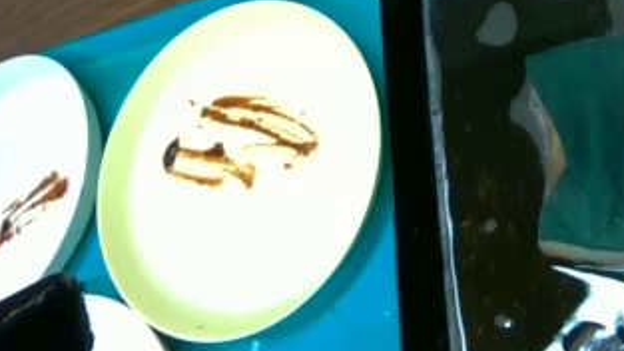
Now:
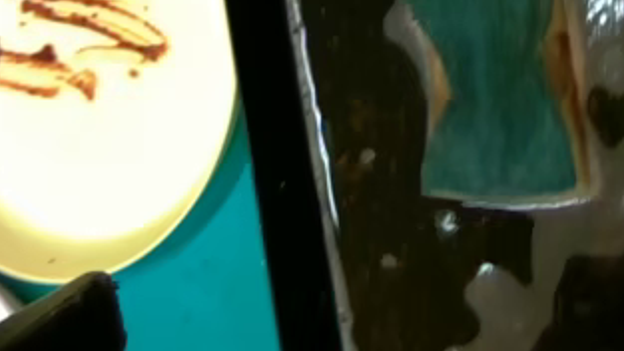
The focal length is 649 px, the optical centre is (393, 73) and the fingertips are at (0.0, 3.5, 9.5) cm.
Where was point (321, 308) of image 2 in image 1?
out of view
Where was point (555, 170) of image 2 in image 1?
out of view
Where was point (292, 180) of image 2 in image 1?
[423, 230]
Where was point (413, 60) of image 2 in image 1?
[534, 140]
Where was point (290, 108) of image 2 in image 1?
[425, 174]
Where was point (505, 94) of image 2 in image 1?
[614, 159]
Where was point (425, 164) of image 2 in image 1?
[541, 225]
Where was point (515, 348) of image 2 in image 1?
out of view
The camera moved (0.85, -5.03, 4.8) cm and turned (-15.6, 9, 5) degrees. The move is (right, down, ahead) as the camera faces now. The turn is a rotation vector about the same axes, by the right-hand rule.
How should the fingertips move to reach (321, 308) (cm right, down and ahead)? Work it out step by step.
Match in image 1: out of view, so can't triangulate
Estimated depth ≈ 24.9 cm
Right of the camera = (x − centre x) × depth ÷ focal length = (321 − 393) × 24.9 ÷ 649 = -2.8 cm
Down from the camera = (y − centre y) × depth ÷ focal length = (308 − 73) × 24.9 ÷ 649 = 9.0 cm
Offset = (right, down, depth) − fingertips = (-2.8, 9.0, 24.9) − (0.0, 3.5, 9.5) = (-2.8, 5.5, 15.4) cm
Is that point where the fingertips would close? no
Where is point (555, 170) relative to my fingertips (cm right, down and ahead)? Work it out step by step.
Match in image 1: out of view, so can't triangulate
Estimated depth ≈ 21.2 cm
Right of the camera = (x − centre x) × depth ÷ focal length = (555 − 393) × 21.2 ÷ 649 = 5.3 cm
Down from the camera = (y − centre y) × depth ÷ focal length = (170 − 73) × 21.2 ÷ 649 = 3.2 cm
Offset = (right, down, depth) − fingertips = (5.3, 3.2, 21.2) − (0.0, 3.5, 9.5) = (5.3, -0.3, 11.7) cm
Is that point where the fingertips would close? no
